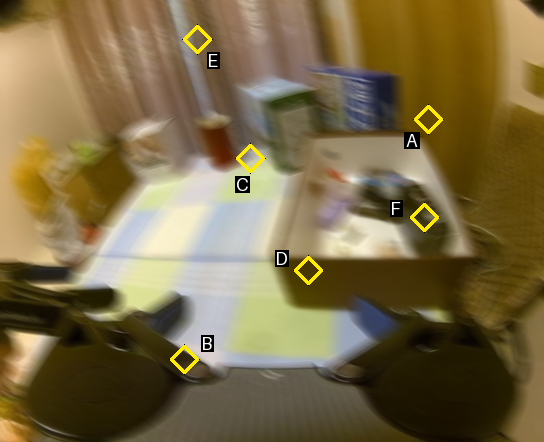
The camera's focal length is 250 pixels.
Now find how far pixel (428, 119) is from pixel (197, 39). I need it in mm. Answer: ~1302 mm.
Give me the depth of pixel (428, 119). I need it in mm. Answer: ~603 mm.
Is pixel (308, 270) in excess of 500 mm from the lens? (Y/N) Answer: N.
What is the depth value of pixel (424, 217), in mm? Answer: ~319 mm.
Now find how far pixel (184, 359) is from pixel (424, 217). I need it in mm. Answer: ~361 mm.
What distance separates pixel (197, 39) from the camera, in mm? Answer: ~1110 mm.
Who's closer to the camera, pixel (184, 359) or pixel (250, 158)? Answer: Pixel (184, 359).
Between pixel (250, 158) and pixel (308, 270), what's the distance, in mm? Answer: ~533 mm.
